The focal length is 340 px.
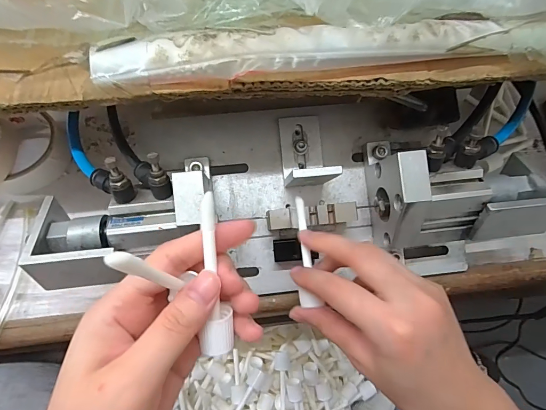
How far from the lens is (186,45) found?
0.682 feet

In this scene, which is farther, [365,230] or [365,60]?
[365,230]

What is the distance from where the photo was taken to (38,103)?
0.693 ft

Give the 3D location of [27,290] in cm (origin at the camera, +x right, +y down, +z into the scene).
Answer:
(-22.1, 7.7, 30.2)

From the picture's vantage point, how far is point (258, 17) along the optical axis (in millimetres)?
231

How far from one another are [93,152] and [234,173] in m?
0.167

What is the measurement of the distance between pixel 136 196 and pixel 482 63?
24.9 cm

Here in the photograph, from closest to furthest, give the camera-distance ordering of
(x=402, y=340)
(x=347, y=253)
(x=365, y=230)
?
(x=402, y=340) → (x=347, y=253) → (x=365, y=230)

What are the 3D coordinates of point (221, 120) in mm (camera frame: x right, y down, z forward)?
(-46, -74, 298)

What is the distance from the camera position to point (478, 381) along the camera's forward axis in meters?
0.196

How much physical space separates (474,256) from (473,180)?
11.0 centimetres

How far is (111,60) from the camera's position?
0.208 m

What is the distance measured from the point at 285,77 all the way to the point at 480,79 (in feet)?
0.425

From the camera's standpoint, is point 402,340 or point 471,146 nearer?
point 402,340

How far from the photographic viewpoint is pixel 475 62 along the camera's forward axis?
0.731 feet

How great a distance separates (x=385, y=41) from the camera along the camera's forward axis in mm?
212

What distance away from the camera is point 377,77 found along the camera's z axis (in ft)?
0.724

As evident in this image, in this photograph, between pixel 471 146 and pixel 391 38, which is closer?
pixel 391 38

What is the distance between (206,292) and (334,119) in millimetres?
205

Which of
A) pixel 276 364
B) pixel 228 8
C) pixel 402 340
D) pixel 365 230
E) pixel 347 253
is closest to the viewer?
pixel 402 340

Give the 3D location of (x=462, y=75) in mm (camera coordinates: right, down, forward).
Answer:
(124, -85, 225)

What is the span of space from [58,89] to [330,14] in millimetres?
177

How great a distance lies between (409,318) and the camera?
0.182m
